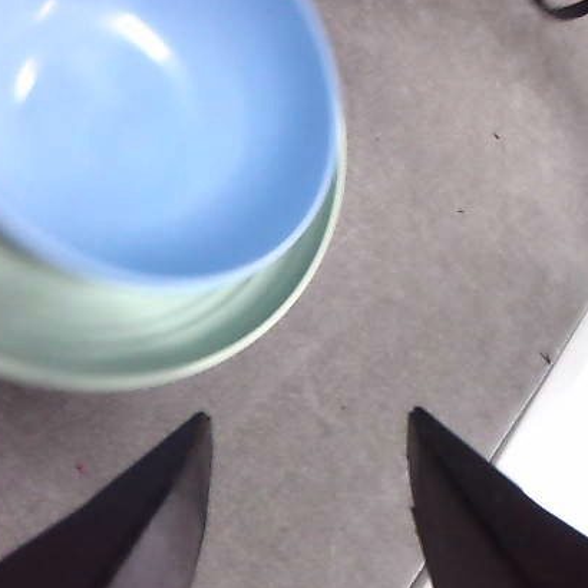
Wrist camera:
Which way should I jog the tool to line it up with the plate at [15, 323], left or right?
From what I can see, left.
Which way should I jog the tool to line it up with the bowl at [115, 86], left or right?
From what I can see, left.
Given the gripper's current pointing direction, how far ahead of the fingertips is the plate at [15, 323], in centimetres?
Around 10 centimetres forward.
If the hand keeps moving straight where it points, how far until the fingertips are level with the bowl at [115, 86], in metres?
Still 0.17 metres.
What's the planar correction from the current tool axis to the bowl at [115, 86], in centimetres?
Go 8 centimetres left and 5 centimetres up.
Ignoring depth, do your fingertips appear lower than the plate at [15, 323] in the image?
Yes.
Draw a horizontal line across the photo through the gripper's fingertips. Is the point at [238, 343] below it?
No.
